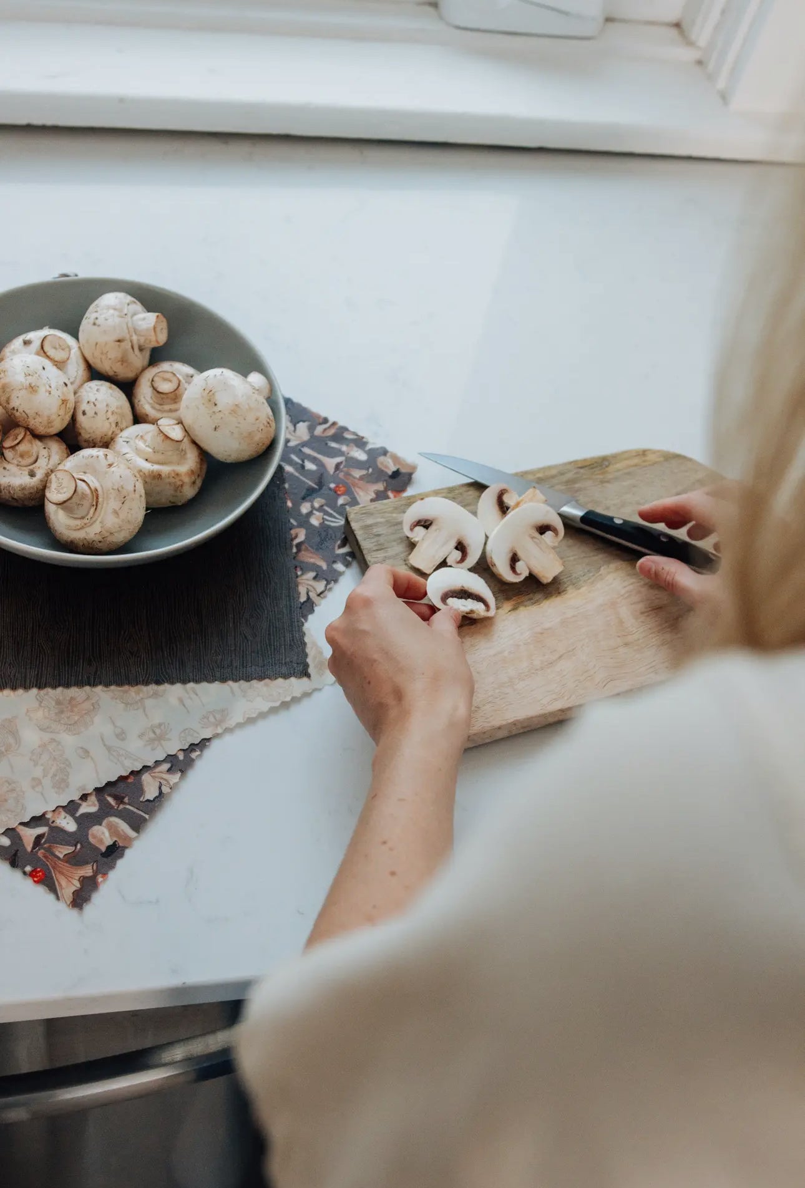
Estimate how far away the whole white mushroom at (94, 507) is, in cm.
67.7
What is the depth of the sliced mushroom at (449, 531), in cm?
77.1
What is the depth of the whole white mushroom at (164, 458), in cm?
73.2
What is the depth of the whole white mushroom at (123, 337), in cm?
77.1
